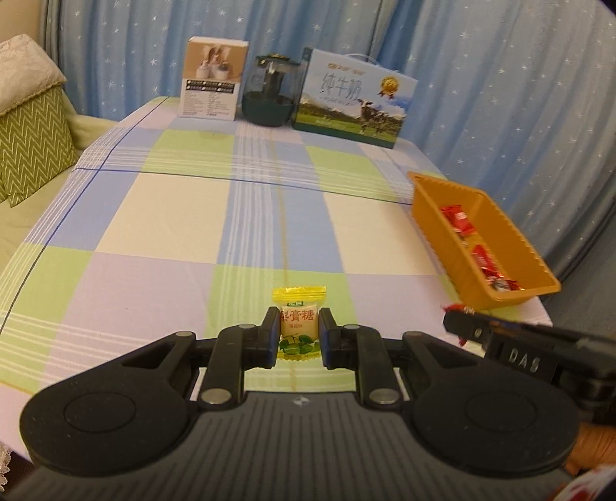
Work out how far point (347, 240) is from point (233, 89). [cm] 43.7 centimetres
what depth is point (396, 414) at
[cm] 5.3 centimetres
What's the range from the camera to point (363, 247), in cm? 38.0 centimetres
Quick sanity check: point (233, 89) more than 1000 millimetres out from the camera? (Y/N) N
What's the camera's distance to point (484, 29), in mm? 568 millimetres
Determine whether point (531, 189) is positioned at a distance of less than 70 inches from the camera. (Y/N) Y
